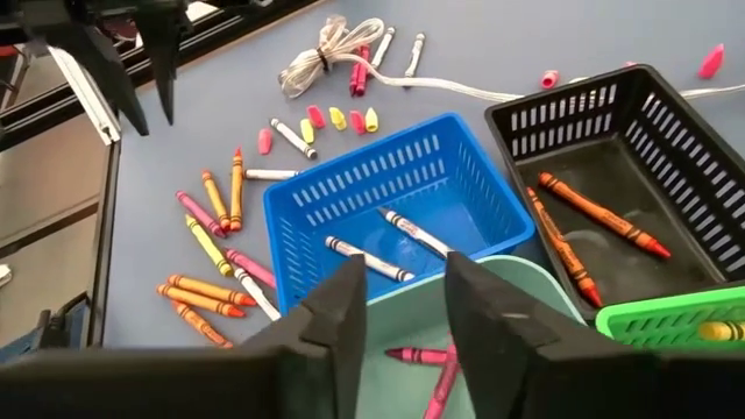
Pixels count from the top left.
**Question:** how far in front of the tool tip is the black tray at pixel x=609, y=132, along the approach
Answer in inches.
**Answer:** 7.5 in

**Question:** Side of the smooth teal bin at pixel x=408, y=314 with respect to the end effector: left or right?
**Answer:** right

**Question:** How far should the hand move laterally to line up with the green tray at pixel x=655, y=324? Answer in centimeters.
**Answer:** right by 12.5 cm

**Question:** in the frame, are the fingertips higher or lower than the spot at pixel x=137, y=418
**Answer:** higher

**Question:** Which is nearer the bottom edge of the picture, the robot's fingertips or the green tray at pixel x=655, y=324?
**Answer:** the green tray at pixel x=655, y=324

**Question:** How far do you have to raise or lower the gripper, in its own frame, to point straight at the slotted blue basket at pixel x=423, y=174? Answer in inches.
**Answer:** down by 0.9 in

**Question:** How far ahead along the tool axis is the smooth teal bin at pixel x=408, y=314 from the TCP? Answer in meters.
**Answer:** 0.090 m

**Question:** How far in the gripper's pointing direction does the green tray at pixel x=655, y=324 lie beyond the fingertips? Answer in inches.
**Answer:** 2.0 in

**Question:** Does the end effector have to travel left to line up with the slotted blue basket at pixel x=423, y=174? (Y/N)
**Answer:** N

